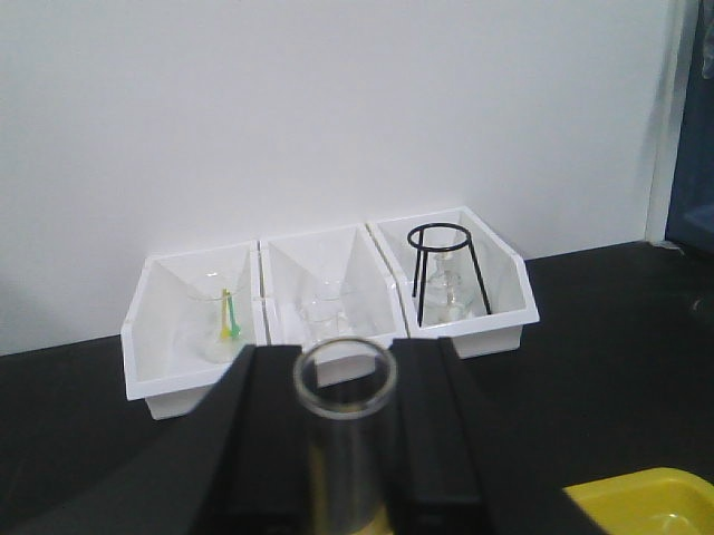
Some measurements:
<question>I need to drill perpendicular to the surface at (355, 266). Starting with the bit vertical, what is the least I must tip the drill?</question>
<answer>74 degrees</answer>
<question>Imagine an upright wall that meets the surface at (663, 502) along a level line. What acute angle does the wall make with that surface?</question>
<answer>18 degrees</answer>
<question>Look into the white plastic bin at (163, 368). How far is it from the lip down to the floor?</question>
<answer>104 mm</answer>
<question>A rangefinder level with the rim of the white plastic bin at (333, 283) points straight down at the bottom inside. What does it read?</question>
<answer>102 mm</answer>
